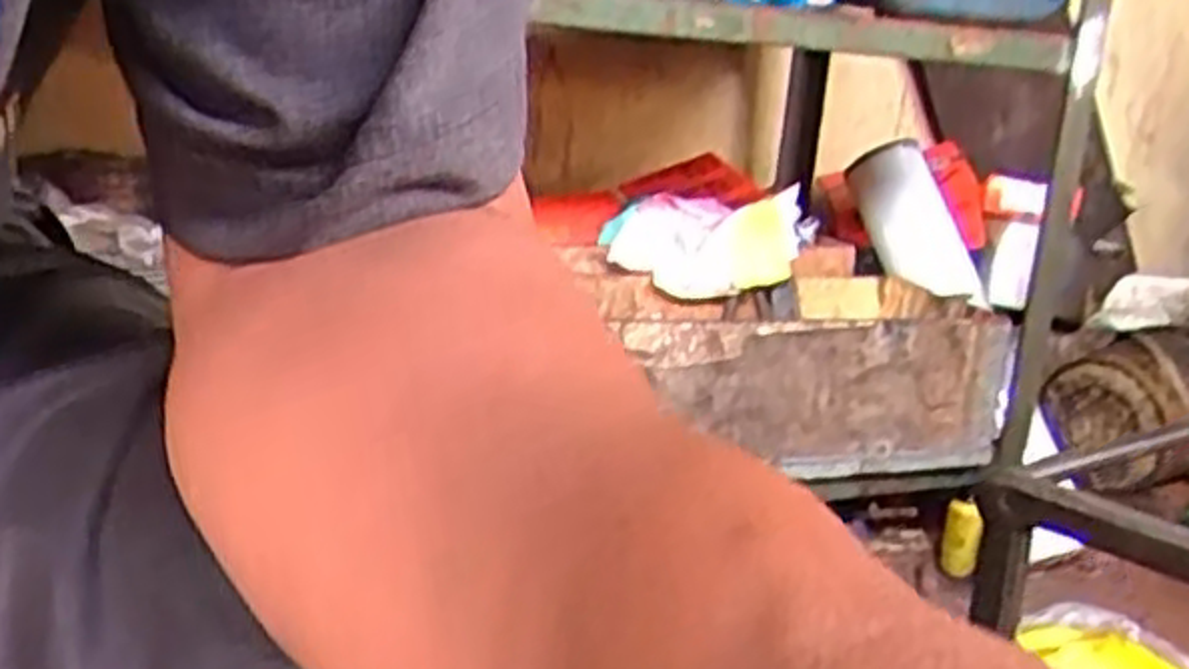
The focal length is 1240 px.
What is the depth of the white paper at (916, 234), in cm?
140.6
